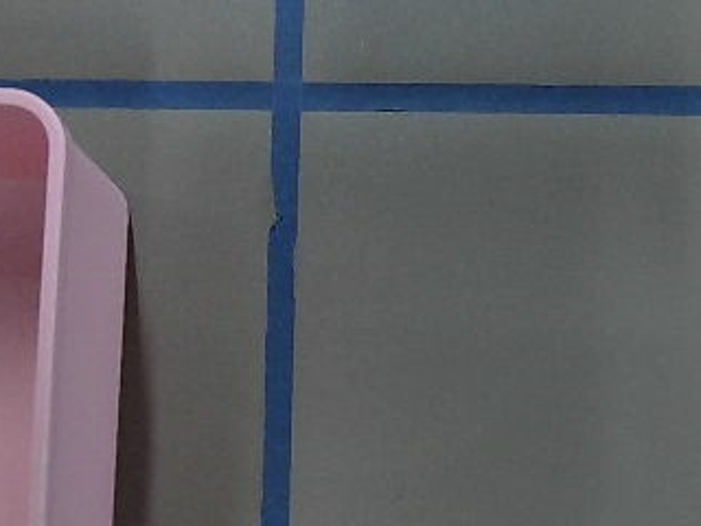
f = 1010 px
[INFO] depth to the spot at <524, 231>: 359 mm
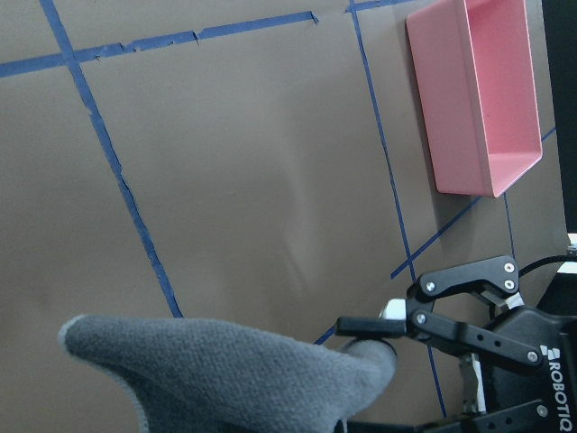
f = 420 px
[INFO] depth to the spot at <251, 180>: 476 mm
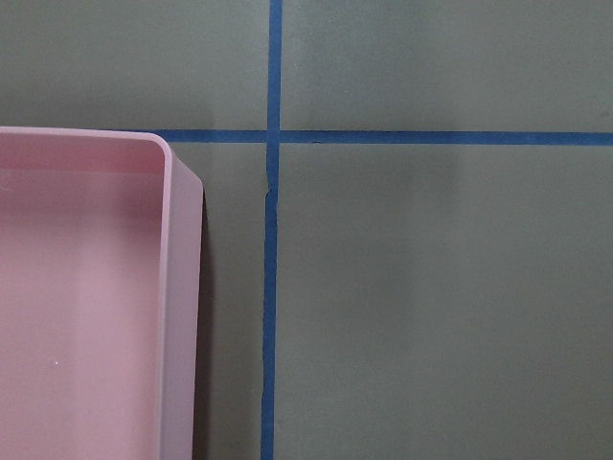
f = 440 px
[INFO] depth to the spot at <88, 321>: 355 mm
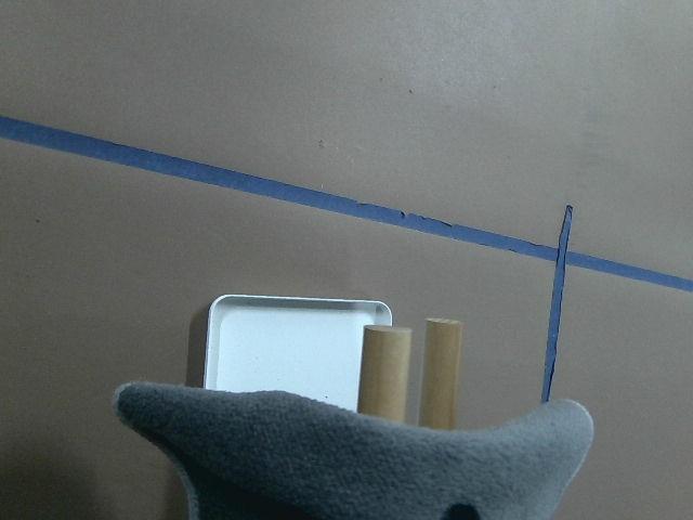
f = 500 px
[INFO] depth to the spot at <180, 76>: 261 mm
